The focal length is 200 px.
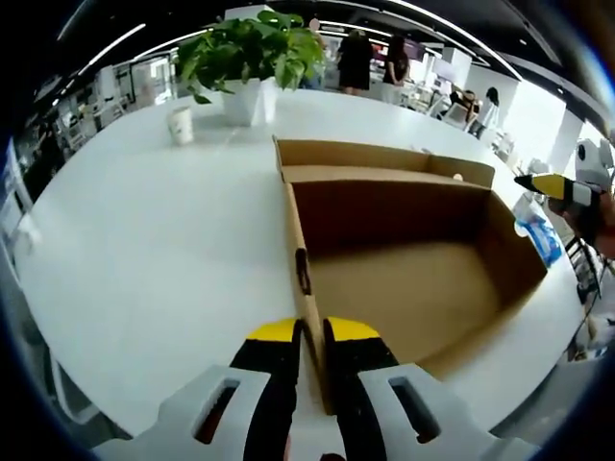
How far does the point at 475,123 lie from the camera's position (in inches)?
86.12

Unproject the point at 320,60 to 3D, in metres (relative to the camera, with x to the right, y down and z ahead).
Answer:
(0.015, -0.432, 0.391)

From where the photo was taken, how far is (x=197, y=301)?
0.168 meters

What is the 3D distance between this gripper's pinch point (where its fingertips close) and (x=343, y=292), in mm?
61

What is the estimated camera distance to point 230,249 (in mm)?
213

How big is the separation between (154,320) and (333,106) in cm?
76.7

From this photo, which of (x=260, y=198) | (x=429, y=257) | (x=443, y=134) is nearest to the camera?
(x=429, y=257)

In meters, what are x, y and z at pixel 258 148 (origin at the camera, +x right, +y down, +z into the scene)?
(-0.109, -0.159, 0.368)

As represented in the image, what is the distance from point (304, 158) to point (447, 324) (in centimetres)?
28.2

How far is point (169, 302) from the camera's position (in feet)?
0.527

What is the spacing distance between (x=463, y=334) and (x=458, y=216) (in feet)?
0.489

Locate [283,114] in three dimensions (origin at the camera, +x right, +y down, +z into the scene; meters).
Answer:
(-0.089, -0.334, 0.523)

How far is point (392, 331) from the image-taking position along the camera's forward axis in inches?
6.11

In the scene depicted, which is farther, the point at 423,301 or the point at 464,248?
the point at 464,248

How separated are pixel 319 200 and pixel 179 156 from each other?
36.3cm

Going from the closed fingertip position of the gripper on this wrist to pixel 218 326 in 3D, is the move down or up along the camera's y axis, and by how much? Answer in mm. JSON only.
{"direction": "down", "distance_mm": 38}

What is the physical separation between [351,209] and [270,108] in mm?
422

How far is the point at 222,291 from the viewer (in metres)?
0.180

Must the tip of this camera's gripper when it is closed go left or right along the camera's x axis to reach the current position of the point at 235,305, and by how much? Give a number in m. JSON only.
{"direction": "left", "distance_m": 0.072}

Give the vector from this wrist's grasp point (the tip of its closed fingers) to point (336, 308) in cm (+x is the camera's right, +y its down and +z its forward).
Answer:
(2.2, 1.8, 4.3)

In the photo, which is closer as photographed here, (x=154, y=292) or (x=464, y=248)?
(x=154, y=292)

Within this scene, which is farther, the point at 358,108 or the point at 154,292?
the point at 358,108

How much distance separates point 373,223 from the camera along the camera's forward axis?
0.649 feet

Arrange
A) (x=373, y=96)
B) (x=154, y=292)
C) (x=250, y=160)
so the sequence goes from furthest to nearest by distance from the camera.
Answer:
1. (x=373, y=96)
2. (x=250, y=160)
3. (x=154, y=292)

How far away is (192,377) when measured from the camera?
0.389 feet

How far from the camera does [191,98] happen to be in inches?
29.48

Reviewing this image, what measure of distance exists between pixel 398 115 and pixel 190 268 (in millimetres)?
867
